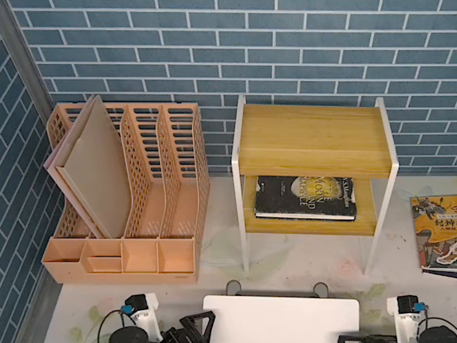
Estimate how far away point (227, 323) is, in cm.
85.2
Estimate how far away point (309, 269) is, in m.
1.039
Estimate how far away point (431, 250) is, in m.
1.056
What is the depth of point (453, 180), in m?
1.247
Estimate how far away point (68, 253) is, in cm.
103.1
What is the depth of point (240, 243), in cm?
93.2
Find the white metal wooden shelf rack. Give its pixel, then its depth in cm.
(270, 140), 83.6 cm
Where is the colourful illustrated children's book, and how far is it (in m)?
(452, 234), 1.086 m
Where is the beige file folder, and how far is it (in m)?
(94, 166), 0.993 m
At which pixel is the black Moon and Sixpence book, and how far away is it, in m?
(306, 198), 0.937 m
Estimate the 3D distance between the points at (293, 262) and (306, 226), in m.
0.167
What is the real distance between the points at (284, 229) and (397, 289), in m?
0.314
